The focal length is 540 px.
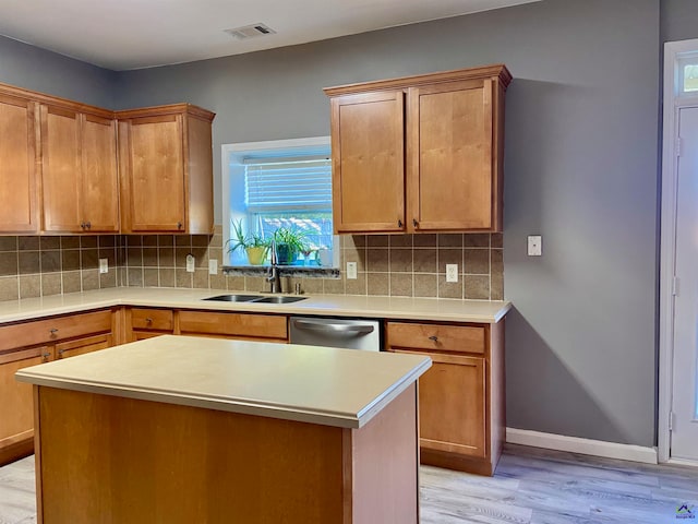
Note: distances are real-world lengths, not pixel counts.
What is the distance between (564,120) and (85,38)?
10.6 ft

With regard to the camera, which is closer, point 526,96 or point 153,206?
point 526,96

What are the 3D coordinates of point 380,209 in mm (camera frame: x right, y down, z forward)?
(190, -323, 3297)

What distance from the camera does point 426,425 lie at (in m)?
3.01

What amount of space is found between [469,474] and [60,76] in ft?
13.0

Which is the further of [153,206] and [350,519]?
[153,206]

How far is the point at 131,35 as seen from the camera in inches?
145

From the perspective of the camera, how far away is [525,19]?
3.24 m

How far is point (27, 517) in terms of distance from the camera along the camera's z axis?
8.32 feet

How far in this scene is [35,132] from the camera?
136 inches

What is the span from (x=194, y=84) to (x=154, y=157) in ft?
2.31

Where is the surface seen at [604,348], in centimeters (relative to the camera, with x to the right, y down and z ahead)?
(148, 50, 313)

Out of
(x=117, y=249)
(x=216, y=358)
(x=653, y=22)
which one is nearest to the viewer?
(x=216, y=358)

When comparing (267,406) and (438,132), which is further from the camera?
(438,132)

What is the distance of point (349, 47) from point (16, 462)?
3.33 metres

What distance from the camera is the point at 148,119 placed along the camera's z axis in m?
3.96

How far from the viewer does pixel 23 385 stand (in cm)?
313

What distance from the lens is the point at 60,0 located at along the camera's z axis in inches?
123

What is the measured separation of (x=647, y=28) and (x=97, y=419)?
3263 millimetres

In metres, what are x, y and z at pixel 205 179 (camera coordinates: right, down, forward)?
(-1.09, -0.63, 4.10)

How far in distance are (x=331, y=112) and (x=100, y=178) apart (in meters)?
1.80

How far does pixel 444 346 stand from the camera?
9.64 ft

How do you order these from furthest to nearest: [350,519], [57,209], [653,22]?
[57,209], [653,22], [350,519]
